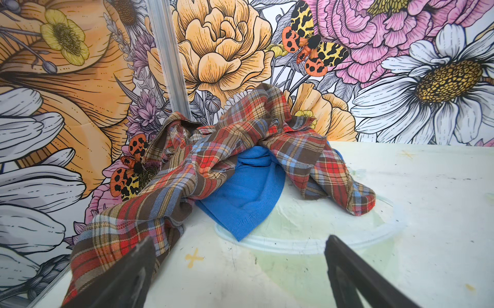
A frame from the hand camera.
What distance along the pointing axis separates the jaws from the blue cloth located at (240, 203)? -> 15 cm
